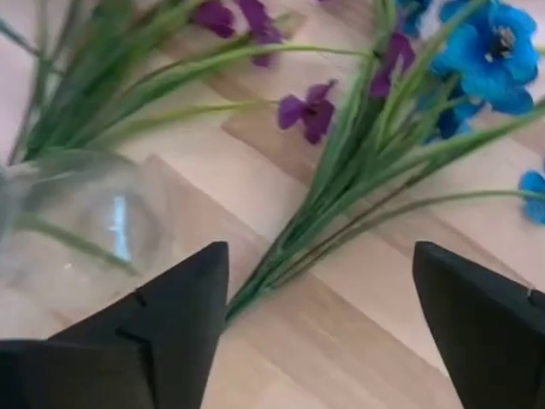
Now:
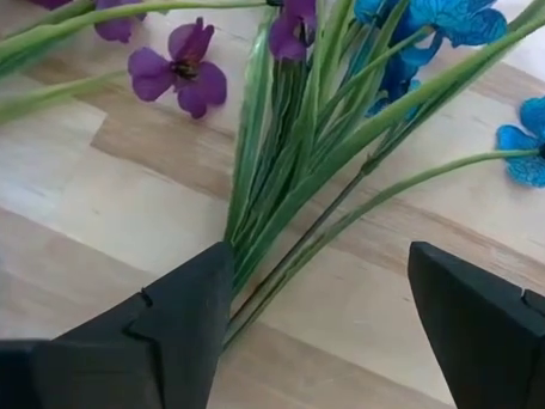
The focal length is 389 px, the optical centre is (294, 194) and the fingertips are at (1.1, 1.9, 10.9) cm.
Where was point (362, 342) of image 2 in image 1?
[382, 306]
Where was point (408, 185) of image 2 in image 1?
[438, 201]
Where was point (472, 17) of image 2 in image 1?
[508, 96]
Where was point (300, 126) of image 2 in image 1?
[367, 146]
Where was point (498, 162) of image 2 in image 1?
[516, 198]
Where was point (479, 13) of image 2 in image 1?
[514, 94]
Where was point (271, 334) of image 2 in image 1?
[316, 282]
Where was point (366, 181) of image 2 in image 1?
[407, 192]
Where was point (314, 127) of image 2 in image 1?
[377, 149]
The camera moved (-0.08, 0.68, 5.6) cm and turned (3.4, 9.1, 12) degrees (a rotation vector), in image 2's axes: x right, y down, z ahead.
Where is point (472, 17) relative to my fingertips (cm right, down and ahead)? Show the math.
Same point in image 1: (508, 96)
Lens distortion: small
Without the rotation = (508, 96) rotated by (-3.4, -9.1, -12) degrees = (411, 93)
Disparity in y = 93 − 17 = 76 px
Pixels from centre = 93 − 194 = -101 px
Depth = (focal length × move down − pixels from centre × move ahead) ÷ disparity = (389 × 0.68 − (-101) × 5.6) ÷ 76 = (264.52 − (-565.6)) ÷ 76 = 830.12 ÷ 76 = 10.9 cm
Right of the camera = (x − centre x) × depth ÷ focal length = (472 − 294) × 10.9 ÷ 389 = 5.0 cm
Down from the camera = (y − centre y) × depth ÷ focal length = (17 − 194) × 10.9 ÷ 389 = -5.0 cm
From the fingertips = (right, down, depth) − fingertips = (5.0, -5.0, 10.9) − (1.1, 1.9, 10.9) = (3.9, -6.9, 0.0) cm
Would closing now pinch that exact spot? no
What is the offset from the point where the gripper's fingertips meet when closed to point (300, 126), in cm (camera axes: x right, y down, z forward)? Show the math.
Same point in image 1: (367, 146)
Lens distortion: small
Without the rotation = (367, 146) rotated by (-3.4, -9.1, -12) degrees = (296, 162)
Disparity in y = 162 − 126 = 36 px
Pixels from centre = 162 − 194 = -32 px
Depth = (focal length × move down − pixels from centre × move ahead) ÷ disparity = (389 × 0.68 − (-32) × 5.6) ÷ 36 = (264.52 − (-179.2)) ÷ 36 = 443.72 ÷ 36 = 12.3 cm
Right of the camera = (x − centre x) × depth ÷ focal length = (300 − 294) × 12.3 ÷ 389 = 0.2 cm
Down from the camera = (y − centre y) × depth ÷ focal length = (126 − 194) × 12.3 ÷ 389 = -2.2 cm
From the fingertips = (right, down, depth) − fingertips = (0.2, -2.2, 12.3) − (1.1, 1.9, 10.9) = (-0.9, -4.1, 1.4) cm
Would closing now pinch that exact spot? no
